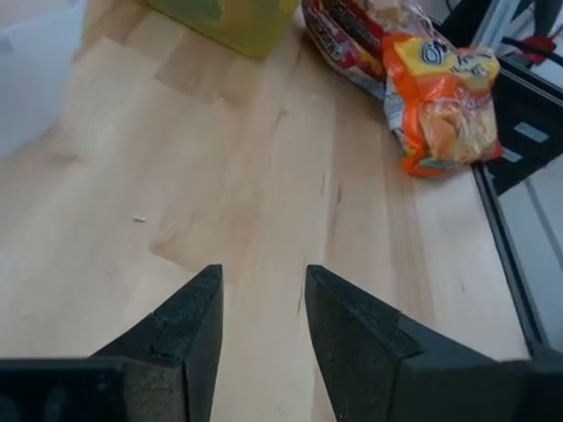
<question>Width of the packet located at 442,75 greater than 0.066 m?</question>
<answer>Yes.</answer>
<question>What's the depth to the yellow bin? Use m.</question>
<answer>0.292</answer>
